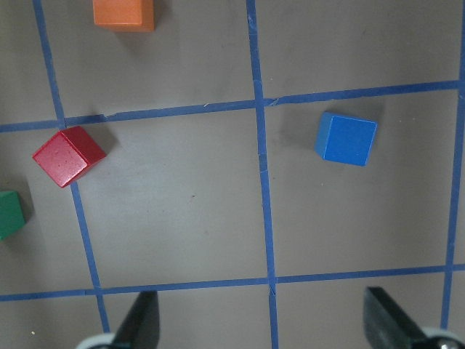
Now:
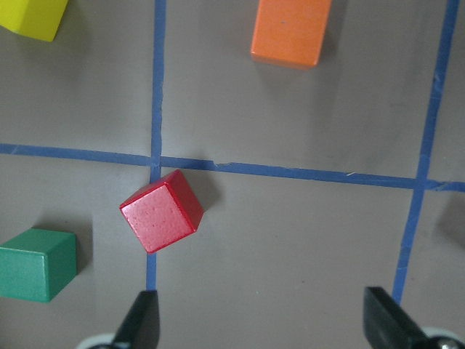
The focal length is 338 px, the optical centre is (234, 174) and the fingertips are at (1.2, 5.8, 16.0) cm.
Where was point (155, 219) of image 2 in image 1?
[59, 160]
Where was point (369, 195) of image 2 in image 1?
[224, 118]
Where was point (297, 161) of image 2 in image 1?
[165, 102]
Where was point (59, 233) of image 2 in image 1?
[2, 192]
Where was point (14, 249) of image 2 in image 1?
out of view
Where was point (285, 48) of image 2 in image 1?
[116, 15]
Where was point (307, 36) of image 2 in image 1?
[130, 4]
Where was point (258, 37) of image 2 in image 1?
[96, 11]
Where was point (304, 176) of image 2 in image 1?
[173, 113]
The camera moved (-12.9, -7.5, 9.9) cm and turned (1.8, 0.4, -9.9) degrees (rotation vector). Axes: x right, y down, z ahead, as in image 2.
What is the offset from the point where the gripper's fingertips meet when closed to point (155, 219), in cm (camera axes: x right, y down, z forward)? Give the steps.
Match in image 1: (59, 160)
Lens distortion: small
Corrected for the turn = (59, 160) rotated by (-1.8, -0.4, 9.9) degrees = (61, 140)
Shift in x = 61 - 155 = -94 px
Pixels from centre = 61 - 234 = -173 px
Depth = (focal length * move right - pixels from centre * move ahead) / shift = (338 * (-12.9) - (-173) * 9.9) / (-94) = (-4360.2 - (-1712.7)) / (-94) = -2647.5 / (-94) = 28.2 cm
Right of the camera = (x - centre x) * depth / focal length = (155 - 234) * 28.2 / 338 = -6.6 cm
Down from the camera = (y - centre y) * depth / focal length = (219 - 174) * 28.2 / 338 = 3.8 cm
From the fingertips = (right, down, depth) - fingertips = (-6.6, 3.8, 28.2) - (1.2, 5.8, 16.0) = (-7.8, -2.0, 12.2) cm
Would closing now pinch that exact spot? no
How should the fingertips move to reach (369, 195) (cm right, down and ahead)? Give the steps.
Match in image 1: (224, 118)
Lens distortion: small
Corrected for the turn = (224, 118) rotated by (-1.8, -0.4, 9.9) degrees = (231, 128)
Shift in x = 231 - 369 = -138 px
Pixels from centre = 231 - 234 = -3 px
Depth = (focal length * move right - pixels from centre * move ahead) / shift = (338 * (-12.9) - (-3) * 9.9) / (-138) = (-4360.2 - (-29.7)) / (-138) = -4330.5 / (-138) = 31.4 cm
Right of the camera = (x - centre x) * depth / focal length = (369 - 234) * 31.4 / 338 = 12.5 cm
Down from the camera = (y - centre y) * depth / focal length = (195 - 174) * 31.4 / 338 = 2.0 cm
From the fingertips = (right, down, depth) - fingertips = (12.5, 2.0, 31.4) - (1.2, 5.8, 16.0) = (11.3, -3.8, 15.4) cm
Would closing now pinch that exact spot? no
